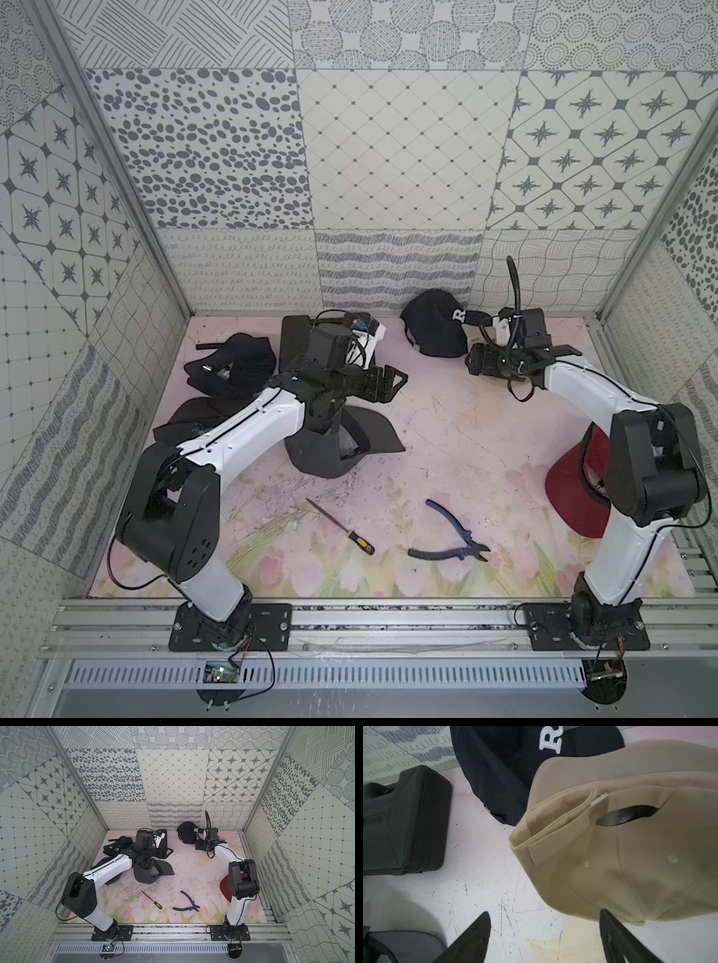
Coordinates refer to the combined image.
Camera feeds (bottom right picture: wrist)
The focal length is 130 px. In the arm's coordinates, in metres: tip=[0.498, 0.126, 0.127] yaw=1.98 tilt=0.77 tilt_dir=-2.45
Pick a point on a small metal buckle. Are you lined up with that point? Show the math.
Small metal buckle: at (598, 800)
Spot straight below the gripper: (551, 910)
Offset right in the picture ≈ 0.046 m
Offset up in the picture ≈ 0.085 m
Picture right, in the arm's axes = (cos(yaw), sin(yaw)) = (cos(1.98), sin(1.98)) = (-0.398, 0.917)
Picture up, in the arm's axes = (-sin(yaw), cos(yaw)) = (-0.917, -0.398)
Move = offset right × picture right + offset up × picture up = 0.046 × (-0.398, 0.917) + 0.085 × (-0.917, -0.398) = (-0.096, 0.008) m
Goal = tip + move = (0.498, 0.126) + (-0.096, 0.008) = (0.402, 0.134) m
Distance to move = √((-0.096)² + 0.008²) = 0.096 m
Lined up (within 0.02 m)? 0.096 ≥ 0.02, so no
